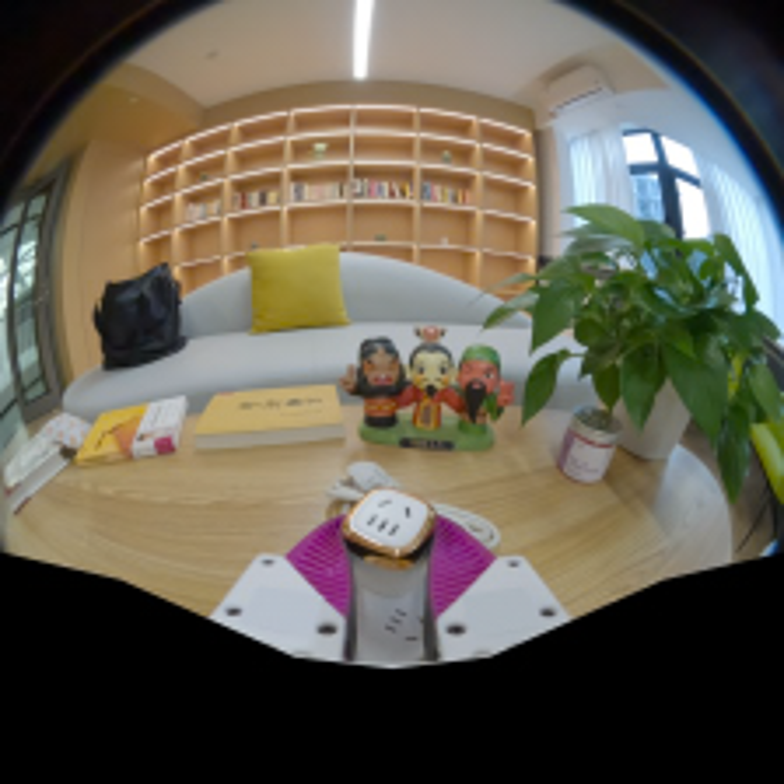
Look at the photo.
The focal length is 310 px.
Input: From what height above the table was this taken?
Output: Around 21.6 cm.
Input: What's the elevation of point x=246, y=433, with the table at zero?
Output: Around 2.0 cm.
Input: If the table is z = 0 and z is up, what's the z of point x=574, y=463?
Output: Around 2.2 cm.
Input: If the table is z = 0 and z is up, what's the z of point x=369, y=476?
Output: Around 3.4 cm.
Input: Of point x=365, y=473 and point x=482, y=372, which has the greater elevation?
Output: Point x=482, y=372.
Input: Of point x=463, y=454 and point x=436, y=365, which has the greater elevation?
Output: Point x=436, y=365.
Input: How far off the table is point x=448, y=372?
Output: Around 9.2 cm.
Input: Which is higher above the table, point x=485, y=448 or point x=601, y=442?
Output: Point x=601, y=442.
